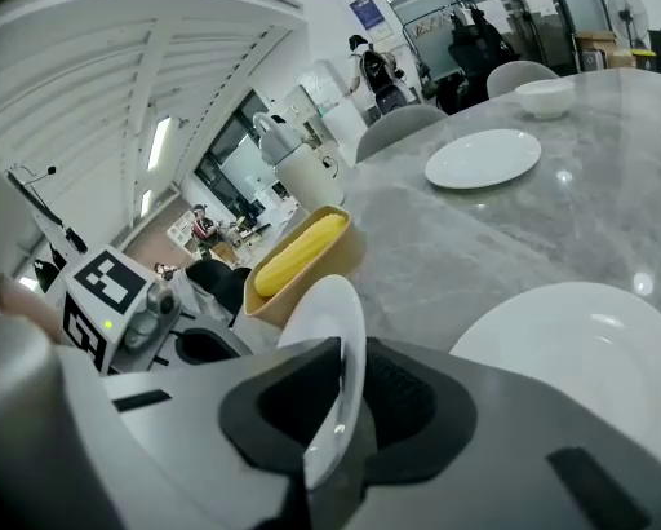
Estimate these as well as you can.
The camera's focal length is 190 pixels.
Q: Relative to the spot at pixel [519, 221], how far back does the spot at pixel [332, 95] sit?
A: The spot at pixel [332, 95] sits 6.6 ft further back.
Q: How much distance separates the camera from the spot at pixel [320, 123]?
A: About 7.8 ft.
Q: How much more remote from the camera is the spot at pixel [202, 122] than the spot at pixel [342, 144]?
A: 2.1 ft, approximately.
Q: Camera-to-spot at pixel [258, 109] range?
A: Roughly 9.7 ft from the viewpoint.
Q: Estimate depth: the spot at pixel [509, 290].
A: Approximately 0.3 ft.
